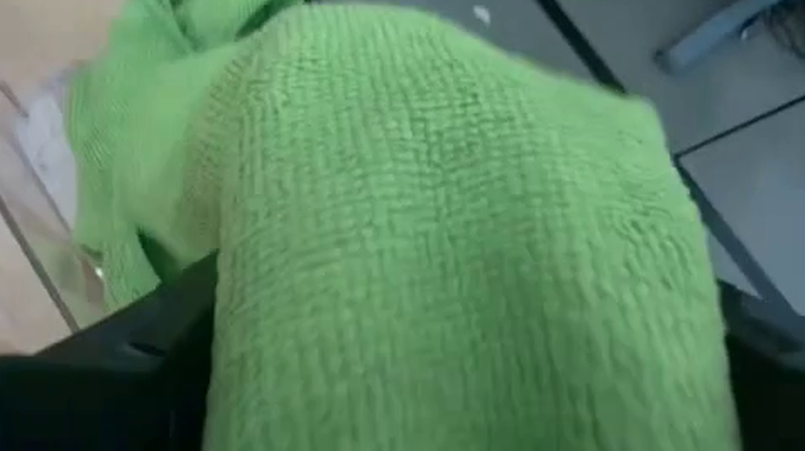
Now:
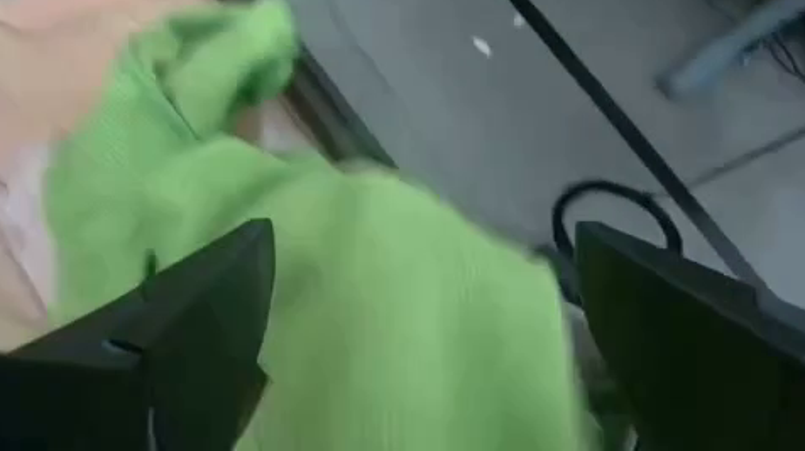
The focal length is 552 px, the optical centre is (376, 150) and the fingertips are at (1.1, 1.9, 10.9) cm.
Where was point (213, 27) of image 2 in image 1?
out of view
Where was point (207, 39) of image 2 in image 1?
out of view
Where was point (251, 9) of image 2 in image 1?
out of view
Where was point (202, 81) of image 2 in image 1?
[214, 9]
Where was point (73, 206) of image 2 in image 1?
[97, 123]
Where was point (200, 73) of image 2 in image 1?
[213, 1]
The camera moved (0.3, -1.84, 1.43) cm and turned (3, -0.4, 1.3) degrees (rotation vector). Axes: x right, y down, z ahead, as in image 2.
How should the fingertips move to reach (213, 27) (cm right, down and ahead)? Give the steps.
In image 1: out of view, so can't triangulate
Depth by eye ≈ 22.4 cm
Right of the camera = (x - centre x) × depth / focal length = (213 - 376) × 22.4 / 552 = -6.6 cm
Down from the camera = (y - centre y) × depth / focal length = (27 - 150) × 22.4 / 552 = -5.0 cm
From the fingertips = (right, down, depth) - fingertips = (-6.6, -5.0, 22.4) - (1.1, 1.9, 10.9) = (-7.7, -6.9, 11.5) cm
Between the fingers? no
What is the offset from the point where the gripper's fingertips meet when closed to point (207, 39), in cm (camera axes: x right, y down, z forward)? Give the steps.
In image 1: out of view, so can't triangulate
Depth by eye ≈ 22.0 cm
Right of the camera = (x - centre x) × depth / focal length = (207 - 376) × 22.0 / 552 = -6.7 cm
Down from the camera = (y - centre y) × depth / focal length = (39 - 150) × 22.0 / 552 = -4.4 cm
From the fingertips = (right, down, depth) - fingertips = (-6.7, -4.4, 22.0) - (1.1, 1.9, 10.9) = (-7.8, -6.3, 11.1) cm
Between the fingers? no
